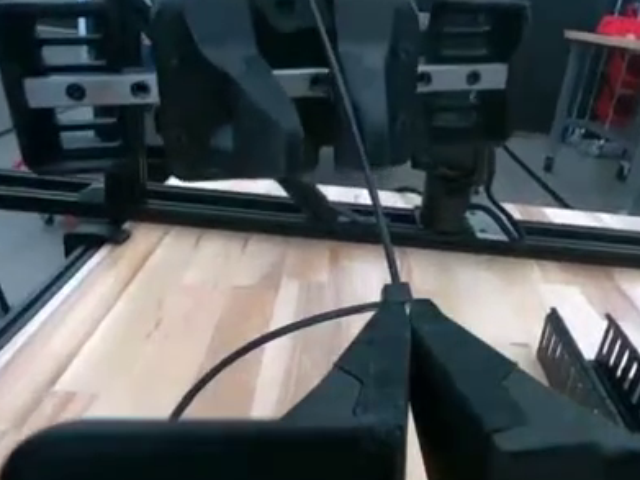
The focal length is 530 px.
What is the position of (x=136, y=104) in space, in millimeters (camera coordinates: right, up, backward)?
(-67, 50, -198)

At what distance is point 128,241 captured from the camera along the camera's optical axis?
56.0 centimetres

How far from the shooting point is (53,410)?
0.344 m

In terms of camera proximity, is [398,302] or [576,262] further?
[576,262]

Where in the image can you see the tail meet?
(395, 289)

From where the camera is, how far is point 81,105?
192mm

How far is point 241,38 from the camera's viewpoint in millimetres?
175

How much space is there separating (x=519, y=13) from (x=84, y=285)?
0.414m

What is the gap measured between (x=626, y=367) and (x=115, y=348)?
376mm

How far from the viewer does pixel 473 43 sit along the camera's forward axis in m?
0.221

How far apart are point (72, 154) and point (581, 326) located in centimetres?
44.8

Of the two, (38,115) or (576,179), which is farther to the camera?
(576,179)

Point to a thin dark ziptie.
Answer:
[347,108]

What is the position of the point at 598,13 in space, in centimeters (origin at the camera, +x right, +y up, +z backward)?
(184.7, 149.8, -333.1)

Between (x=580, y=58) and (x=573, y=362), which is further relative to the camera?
(x=580, y=58)

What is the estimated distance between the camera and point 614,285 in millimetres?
553

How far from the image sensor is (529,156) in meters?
3.357

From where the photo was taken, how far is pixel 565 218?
70.7cm

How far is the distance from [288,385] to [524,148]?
3501mm
